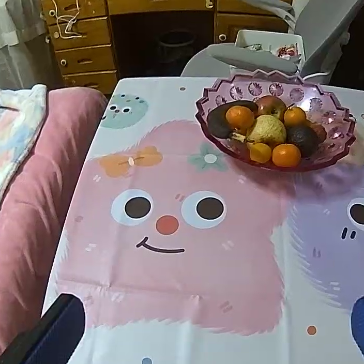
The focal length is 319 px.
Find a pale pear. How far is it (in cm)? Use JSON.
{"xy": [266, 129], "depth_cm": 48.4}
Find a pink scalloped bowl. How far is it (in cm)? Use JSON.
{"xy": [340, 123], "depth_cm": 52.5}
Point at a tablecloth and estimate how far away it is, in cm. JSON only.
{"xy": [195, 270], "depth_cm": 42.5}
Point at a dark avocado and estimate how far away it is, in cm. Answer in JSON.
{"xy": [301, 137], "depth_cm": 48.7}
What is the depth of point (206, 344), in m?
0.367
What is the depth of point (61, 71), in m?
1.443
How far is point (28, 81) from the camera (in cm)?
136.0
